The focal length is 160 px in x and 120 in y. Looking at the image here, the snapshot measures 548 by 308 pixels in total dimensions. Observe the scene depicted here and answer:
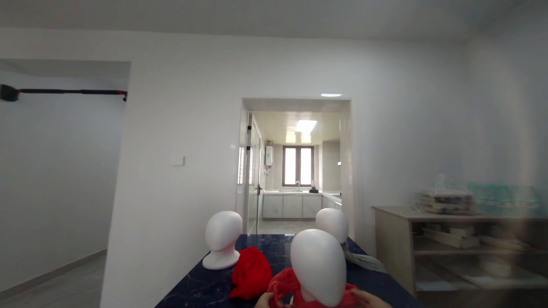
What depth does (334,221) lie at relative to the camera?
0.779 meters

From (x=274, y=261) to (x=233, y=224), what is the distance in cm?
30.6

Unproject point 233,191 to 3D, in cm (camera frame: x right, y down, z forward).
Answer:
(-29.1, 35.6, 115.3)

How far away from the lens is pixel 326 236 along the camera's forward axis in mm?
471

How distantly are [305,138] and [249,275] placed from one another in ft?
13.574

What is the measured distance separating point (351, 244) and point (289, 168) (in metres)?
3.937

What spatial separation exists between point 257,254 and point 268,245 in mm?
172

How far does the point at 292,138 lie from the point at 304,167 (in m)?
1.285

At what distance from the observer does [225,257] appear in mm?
673

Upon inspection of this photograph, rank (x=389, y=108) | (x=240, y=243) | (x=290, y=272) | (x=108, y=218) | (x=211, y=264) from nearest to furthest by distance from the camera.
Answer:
(x=290, y=272) → (x=211, y=264) → (x=240, y=243) → (x=108, y=218) → (x=389, y=108)

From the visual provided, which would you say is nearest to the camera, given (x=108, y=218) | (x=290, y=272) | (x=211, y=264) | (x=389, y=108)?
(x=290, y=272)

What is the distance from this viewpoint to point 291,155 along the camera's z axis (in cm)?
488.5

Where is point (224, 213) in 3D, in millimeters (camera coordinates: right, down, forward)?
(-244, 390, 784)

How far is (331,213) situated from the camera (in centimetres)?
82.0

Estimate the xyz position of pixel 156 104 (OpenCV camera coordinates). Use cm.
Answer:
(-85.3, -47.3, 130.6)

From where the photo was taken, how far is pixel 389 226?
0.933 meters

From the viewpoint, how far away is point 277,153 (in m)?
4.616

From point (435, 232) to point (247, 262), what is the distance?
4.180 feet

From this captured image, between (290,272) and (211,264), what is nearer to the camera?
(290,272)

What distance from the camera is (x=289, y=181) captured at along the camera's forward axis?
16.078 ft

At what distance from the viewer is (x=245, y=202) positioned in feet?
4.760

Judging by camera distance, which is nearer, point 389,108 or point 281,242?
point 281,242
